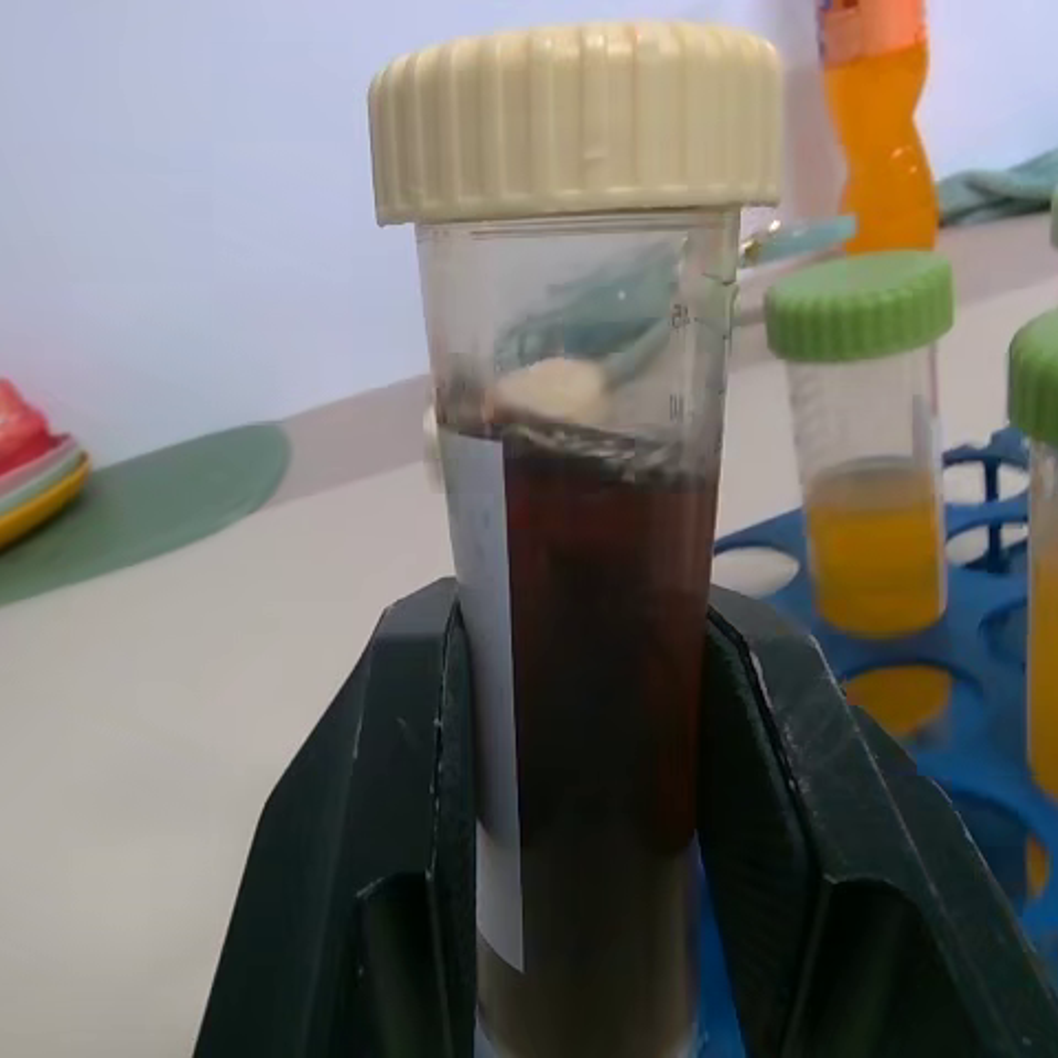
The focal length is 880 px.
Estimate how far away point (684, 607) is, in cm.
7.5
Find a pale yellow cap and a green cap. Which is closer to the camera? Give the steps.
Pale yellow cap: pixel (598, 115), depth ≈ 6.2 cm
Green cap: pixel (869, 307), depth ≈ 15.0 cm
Compare the depths: 6.2 < 15.0
Answer: pale yellow cap
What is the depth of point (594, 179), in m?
0.06
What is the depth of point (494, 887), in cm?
8.7
